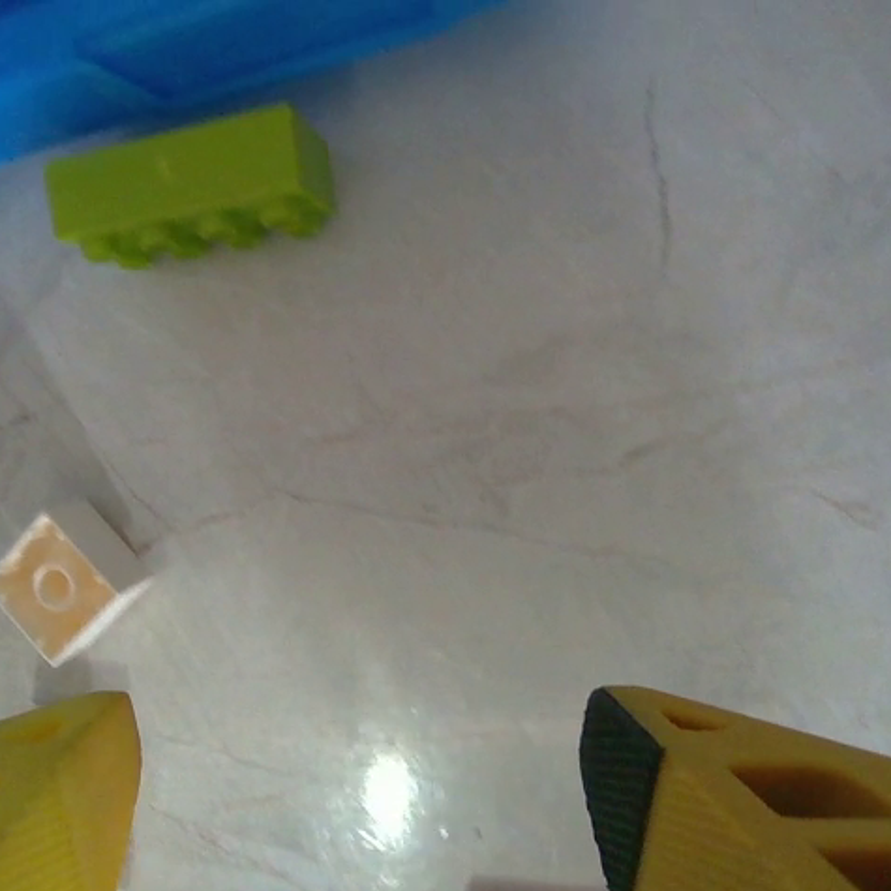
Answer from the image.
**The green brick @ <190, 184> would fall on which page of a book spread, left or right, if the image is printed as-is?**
left

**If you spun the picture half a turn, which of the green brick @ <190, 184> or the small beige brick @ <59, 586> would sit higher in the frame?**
the small beige brick

